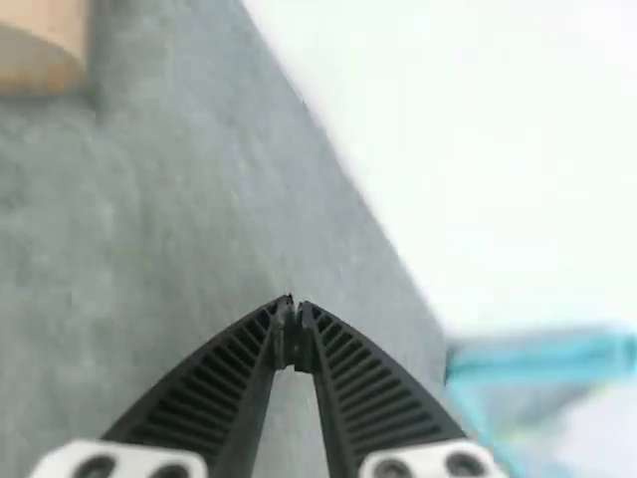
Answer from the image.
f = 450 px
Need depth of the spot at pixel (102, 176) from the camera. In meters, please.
Approx. 0.151 m.
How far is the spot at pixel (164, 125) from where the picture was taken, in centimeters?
Approx. 17.4 cm.
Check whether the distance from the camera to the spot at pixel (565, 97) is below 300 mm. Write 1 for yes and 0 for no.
1
